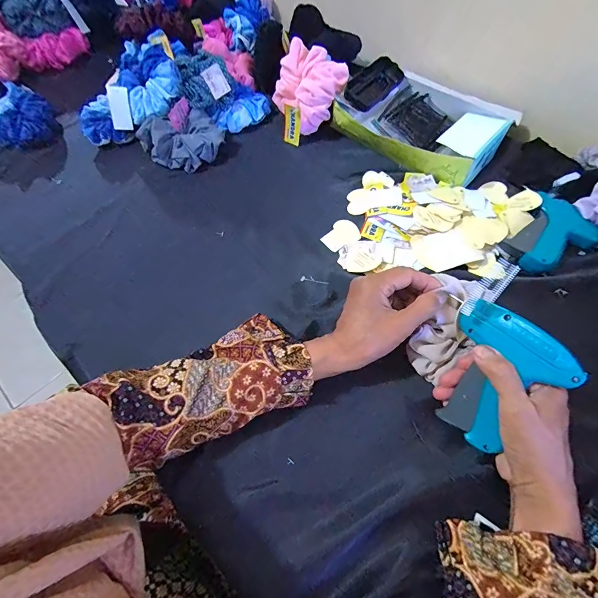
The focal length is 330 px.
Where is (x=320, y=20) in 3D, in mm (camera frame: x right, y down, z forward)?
(41, -529, 626)

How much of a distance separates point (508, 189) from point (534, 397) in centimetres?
34.1

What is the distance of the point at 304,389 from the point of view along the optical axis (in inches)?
12.52

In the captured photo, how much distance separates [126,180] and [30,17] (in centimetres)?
44.5

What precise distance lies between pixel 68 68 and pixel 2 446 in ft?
2.762

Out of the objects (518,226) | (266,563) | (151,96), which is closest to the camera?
(266,563)

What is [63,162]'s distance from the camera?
1.785 feet

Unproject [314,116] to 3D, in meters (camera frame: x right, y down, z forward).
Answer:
(0.024, -0.288, 0.519)

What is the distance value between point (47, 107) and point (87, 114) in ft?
0.293

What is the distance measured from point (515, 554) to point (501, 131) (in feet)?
1.651

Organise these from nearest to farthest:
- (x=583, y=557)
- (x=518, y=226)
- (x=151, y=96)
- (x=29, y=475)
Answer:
(x=29, y=475) < (x=583, y=557) < (x=518, y=226) < (x=151, y=96)

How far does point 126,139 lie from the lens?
0.551 m

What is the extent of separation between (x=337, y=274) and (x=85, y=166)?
452mm

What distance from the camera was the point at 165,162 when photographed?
1.688 feet

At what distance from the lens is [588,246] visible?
431 mm

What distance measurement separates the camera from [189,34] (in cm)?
65.2

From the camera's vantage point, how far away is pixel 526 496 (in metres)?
0.262

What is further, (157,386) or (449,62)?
(449,62)

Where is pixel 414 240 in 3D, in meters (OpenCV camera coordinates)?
(0.151, -0.076, 0.432)

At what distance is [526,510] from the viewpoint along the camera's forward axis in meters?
0.259

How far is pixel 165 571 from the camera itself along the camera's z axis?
332 millimetres

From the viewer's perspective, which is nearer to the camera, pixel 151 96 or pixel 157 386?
pixel 157 386

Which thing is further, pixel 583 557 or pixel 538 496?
pixel 538 496
